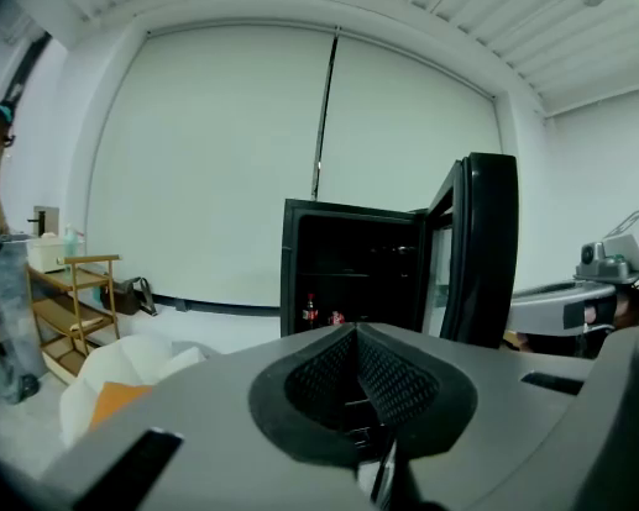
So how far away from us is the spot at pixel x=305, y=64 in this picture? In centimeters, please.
It's about 89.6 centimeters away.
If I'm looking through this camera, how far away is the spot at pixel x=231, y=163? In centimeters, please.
The depth is 97.9 centimeters.
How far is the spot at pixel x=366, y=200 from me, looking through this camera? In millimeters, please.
Somewhere near 1105 millimeters.
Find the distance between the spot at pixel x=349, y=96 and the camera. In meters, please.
The spot at pixel x=349, y=96 sits about 0.985 meters away.
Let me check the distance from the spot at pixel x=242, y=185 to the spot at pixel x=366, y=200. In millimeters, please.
Approximately 746 millimeters.
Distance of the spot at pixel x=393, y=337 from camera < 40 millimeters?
No
